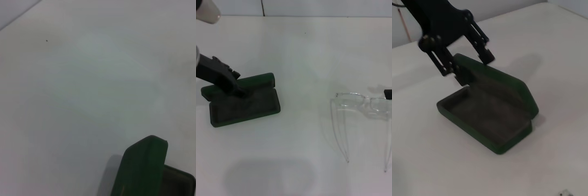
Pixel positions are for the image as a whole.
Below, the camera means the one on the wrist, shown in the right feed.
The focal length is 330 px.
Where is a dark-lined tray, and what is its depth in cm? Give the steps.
Location: (487, 117)
Edges: (472, 137), (502, 72)
Size in pixels = √((502 - 472)² + (137 - 72)²) = 72 px
Real size ≈ 10.1 cm
Distance from the camera = focal length · real size / size in pixels = 330 · 10.1 / 72 = 46.3 cm
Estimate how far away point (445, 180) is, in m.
0.403
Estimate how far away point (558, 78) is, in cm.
58.0
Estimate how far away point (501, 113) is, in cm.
49.4
